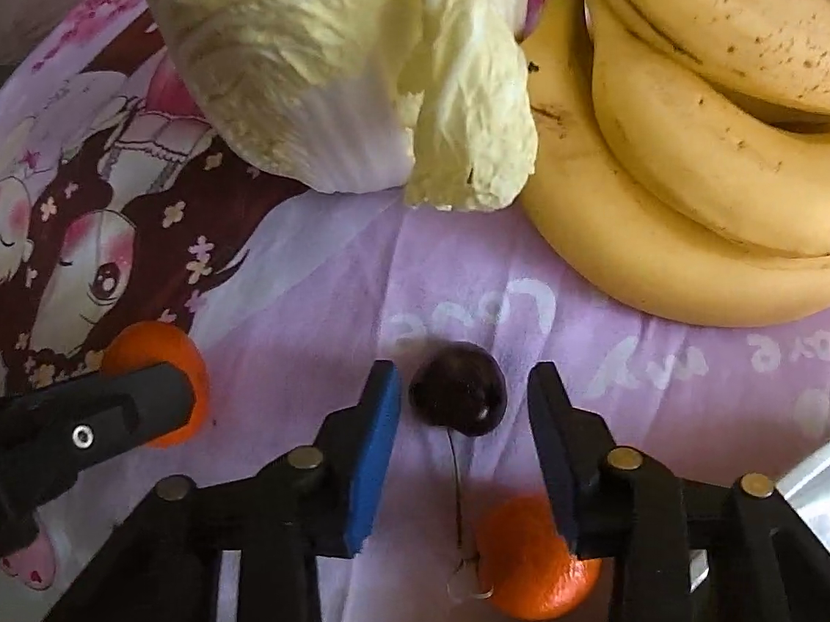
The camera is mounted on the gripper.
Q: How wide should I open the fingers to get around the dark cherry (centimeters)? Roughly is fine. Tell me briefly.
A: A grasp on the dark cherry requires a jaw opening of about 3 cm.
Q: How far does the dark cherry lie from the point of view of this shot (centimeters)? Roughly is fine. Tell me briefly.
A: The dark cherry lies at roughly 12 cm from the camera.
